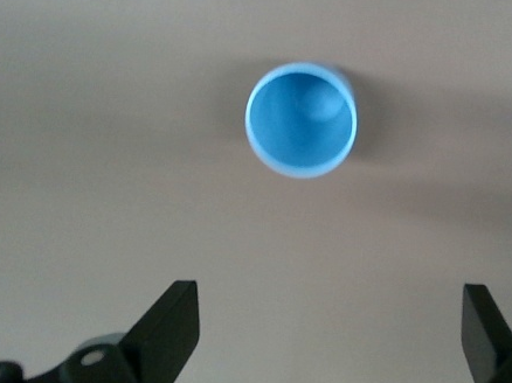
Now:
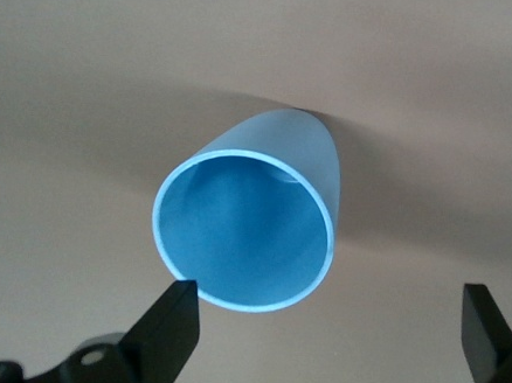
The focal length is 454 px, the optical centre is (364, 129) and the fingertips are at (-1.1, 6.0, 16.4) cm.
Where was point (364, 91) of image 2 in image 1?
[369, 48]
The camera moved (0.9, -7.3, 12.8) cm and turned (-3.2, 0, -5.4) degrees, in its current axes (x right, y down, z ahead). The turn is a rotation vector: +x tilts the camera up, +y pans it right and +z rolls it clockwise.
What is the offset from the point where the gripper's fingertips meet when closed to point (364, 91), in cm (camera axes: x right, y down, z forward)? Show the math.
Same point in image 1: (369, 48)
Lens distortion: small
Without the rotation = (369, 48) rotated by (3.2, 0, 5.4) degrees = (378, 22)
Disparity in y = 22 - 91 = -69 px
Pixels from centre = 22 - 129 = -107 px
Depth = (focal length · move down - pixels from centre · move ahead) / disparity = (454 · (-7.3) - (-107) · 12.8) / (-69) = (-3314.2 - (-1369.6)) / (-69) = -1944.6 / (-69) = 28.2 cm
Right of the camera = (x - centre x) · depth / focal length = (364 - 364) · 28.2 / 454 = 0.0 cm
Down from the camera = (y - centre y) · depth / focal length = (91 - 129) · 28.2 / 454 = -2.4 cm
From the fingertips = (right, down, depth) - fingertips = (0.0, -2.4, 28.2) - (-1.1, 6.0, 16.4) = (1.1, -8.4, 11.8) cm
Between the fingers? no
